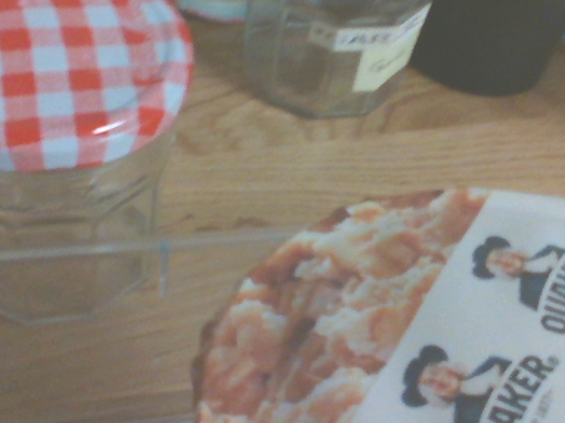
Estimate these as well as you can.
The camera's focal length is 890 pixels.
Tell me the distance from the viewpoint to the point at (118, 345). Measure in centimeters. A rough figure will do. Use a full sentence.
The point at (118, 345) sits 29 centimeters from the camera.
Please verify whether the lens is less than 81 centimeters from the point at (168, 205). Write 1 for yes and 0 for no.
1
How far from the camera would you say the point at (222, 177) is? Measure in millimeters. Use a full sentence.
From the lens, the point at (222, 177) is about 348 millimeters away.
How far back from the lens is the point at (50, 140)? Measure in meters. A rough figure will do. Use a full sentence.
The range from the camera to the point at (50, 140) is 0.22 meters.
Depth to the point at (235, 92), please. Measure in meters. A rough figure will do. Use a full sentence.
The camera is separated from the point at (235, 92) by 0.38 meters.
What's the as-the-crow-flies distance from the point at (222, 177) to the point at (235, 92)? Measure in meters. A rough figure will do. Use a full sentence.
Going straight from the point at (222, 177) to the point at (235, 92) covers 0.05 meters.
